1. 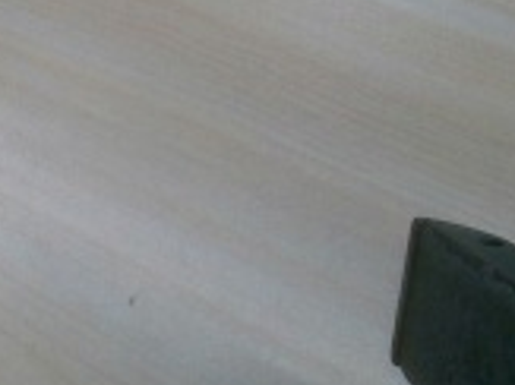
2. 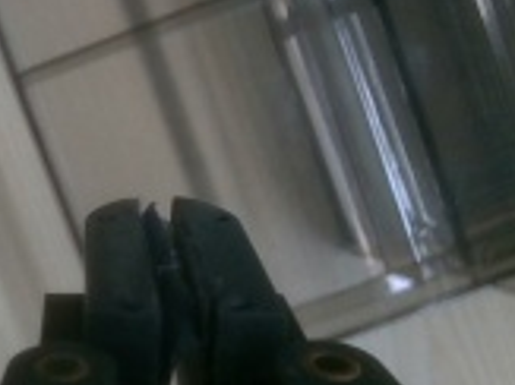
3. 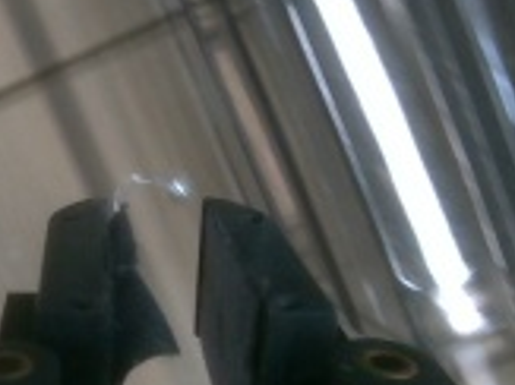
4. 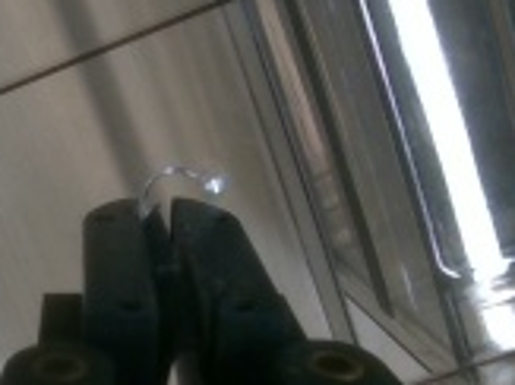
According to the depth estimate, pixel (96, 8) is 16.8 cm from the camera.
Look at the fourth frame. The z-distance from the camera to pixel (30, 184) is 17.4 cm.
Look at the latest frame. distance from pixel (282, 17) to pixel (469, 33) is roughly 4.9 cm
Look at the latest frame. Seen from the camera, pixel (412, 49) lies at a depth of 19.2 cm.
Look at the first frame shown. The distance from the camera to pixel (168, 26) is 17.5 cm.
